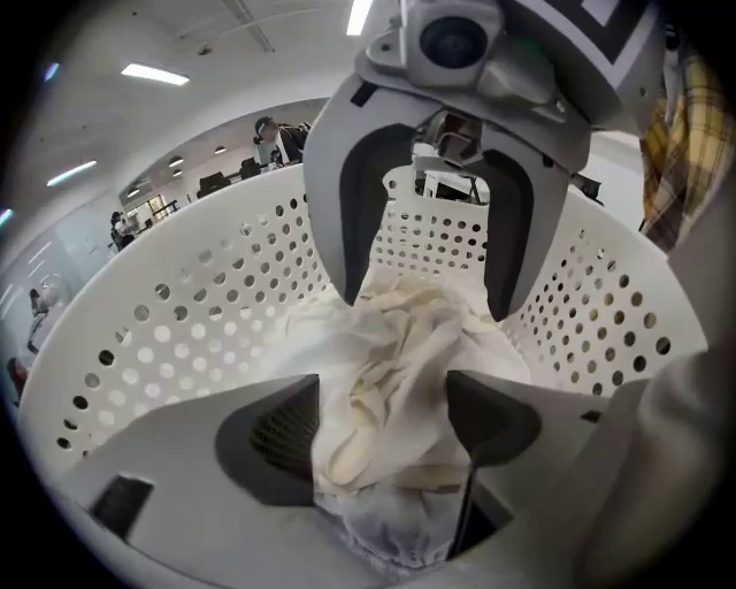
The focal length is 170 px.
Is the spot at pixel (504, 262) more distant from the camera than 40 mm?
Yes
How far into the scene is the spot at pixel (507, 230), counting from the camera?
Somewhere near 89 mm.
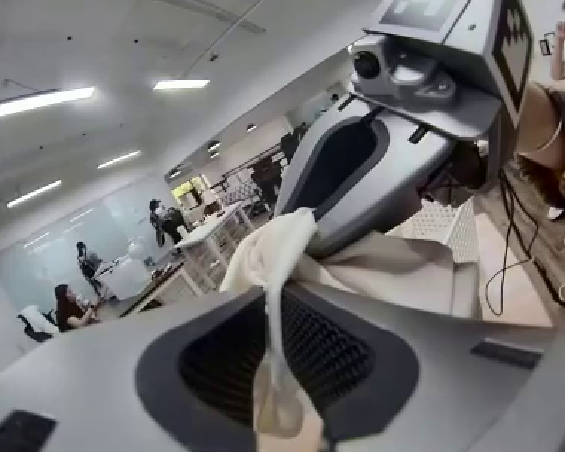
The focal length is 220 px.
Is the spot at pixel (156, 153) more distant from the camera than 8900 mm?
No
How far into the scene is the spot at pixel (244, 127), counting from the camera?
Somewhere near 5269 mm.
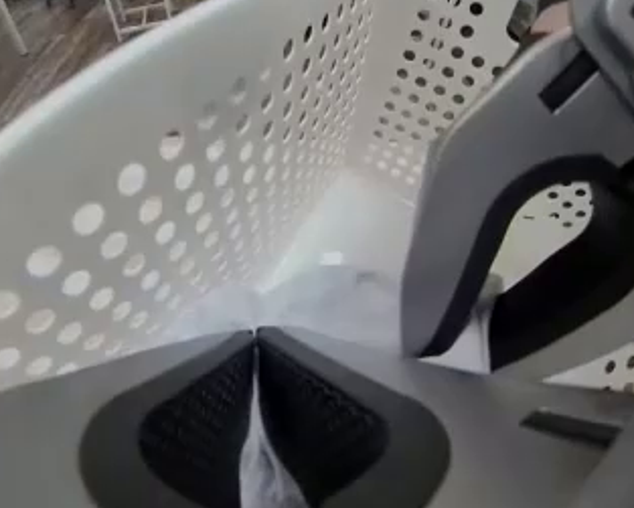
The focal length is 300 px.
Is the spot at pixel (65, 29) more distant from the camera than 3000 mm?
No
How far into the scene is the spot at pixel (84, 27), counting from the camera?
Somewhere near 1440 mm.
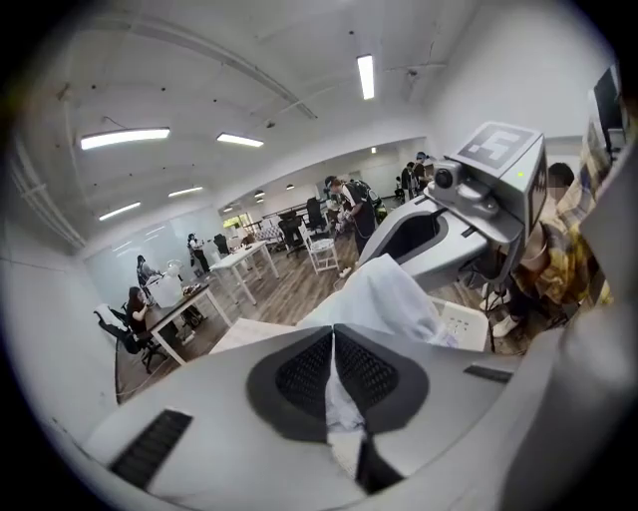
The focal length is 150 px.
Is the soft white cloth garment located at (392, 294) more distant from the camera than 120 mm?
No
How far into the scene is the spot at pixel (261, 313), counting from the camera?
Somewhere near 1904 mm.
